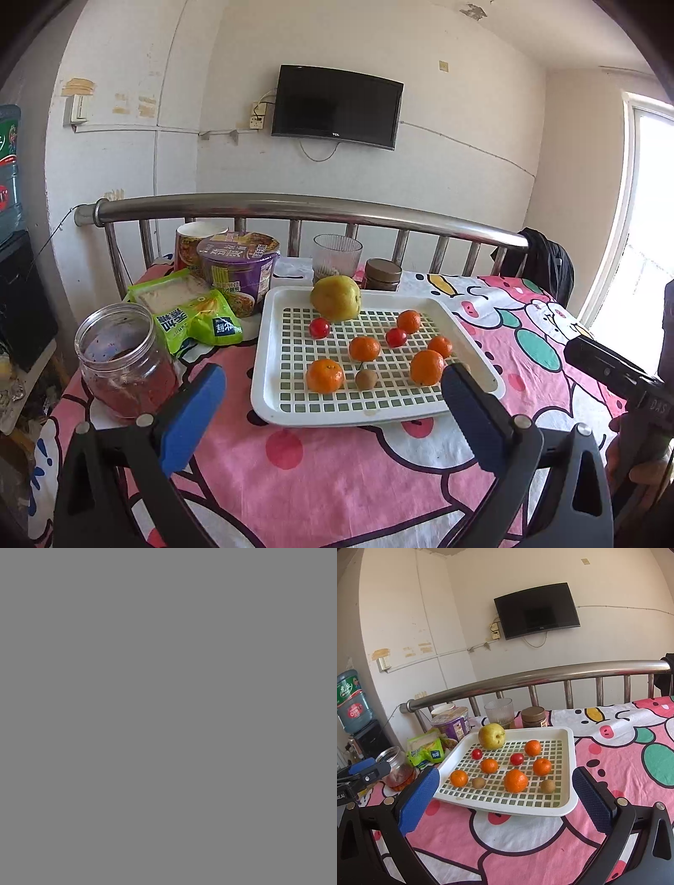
Pixel (x=481, y=391) has a depth from the camera of 0.08 meters.
The distance between the lens and pixel (x=352, y=500) is 0.17 meters.
Comparing the snack packet at (x=189, y=312) with pixel (x=514, y=310), the object at greater depth is pixel (x=514, y=310).
The metal rail footboard at (x=295, y=210) is at a depth of 0.59 meters.
The distance between the lens and the dark flat television at (x=337, y=107) is 1.31 meters.
Comparing the power socket at (x=258, y=121) and the pink cartoon-print sheet at (x=337, y=476), the smaller distance from the camera belongs to the pink cartoon-print sheet.
Measured from the camera, pixel (x=409, y=212) is 0.65 meters away.
